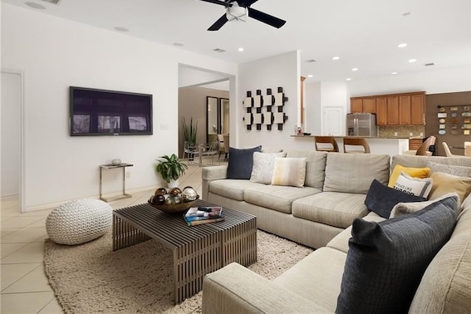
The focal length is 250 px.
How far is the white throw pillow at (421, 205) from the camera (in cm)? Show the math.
Edge pixels: (392, 209), (461, 205)
Actual size ≈ 31.7 cm
Apparent size = √((461 − 392)² + (209 − 205)²) = 69 px
Distance from the camera = focal length × actual size ÷ apparent size = 250 × 31.7 ÷ 69 = 114.9 cm
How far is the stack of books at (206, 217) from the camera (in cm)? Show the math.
Edge pixels: (183, 218), (222, 212)
Actual size ≈ 32.4 cm
Apparent size = √((222 − 183)² + (218 − 212)²) = 39 px
Distance from the camera = focal length × actual size ÷ apparent size = 250 × 32.4 ÷ 39 = 207.7 cm
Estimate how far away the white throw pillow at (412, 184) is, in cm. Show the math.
Edge pixels: (396, 178), (431, 190)
Actual size ≈ 27.4 cm
Apparent size = √((431 − 396)² + (190 − 178)²) = 37 px
Distance from the camera = focal length × actual size ÷ apparent size = 250 × 27.4 ÷ 37 = 185.1 cm
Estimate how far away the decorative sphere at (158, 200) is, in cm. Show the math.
Edge pixels: (149, 199), (165, 199)
Actual size ≈ 13.7 cm
Apparent size = 165 − 149 = 16 px
Distance from the camera = focal length × actual size ÷ apparent size = 250 × 13.7 ÷ 16 = 214.1 cm
